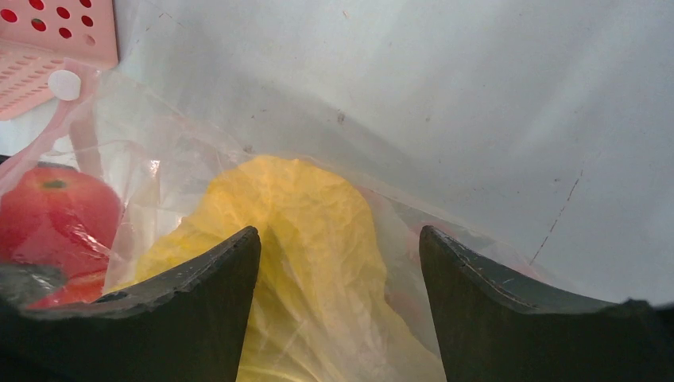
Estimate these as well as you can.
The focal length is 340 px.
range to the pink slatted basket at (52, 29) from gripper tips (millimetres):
261
